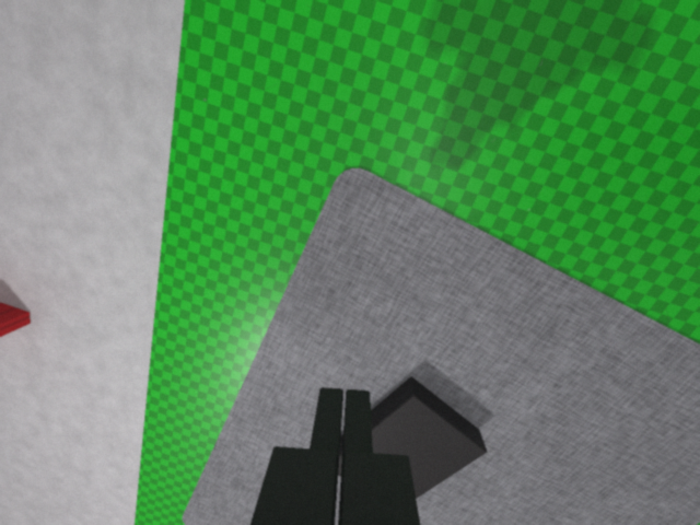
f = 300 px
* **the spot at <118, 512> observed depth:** 140.8 centimeters
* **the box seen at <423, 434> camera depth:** 24.0 centimeters
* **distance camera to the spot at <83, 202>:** 91.3 centimeters
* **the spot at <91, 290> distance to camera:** 101.5 centimeters
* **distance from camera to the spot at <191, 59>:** 19.3 centimeters
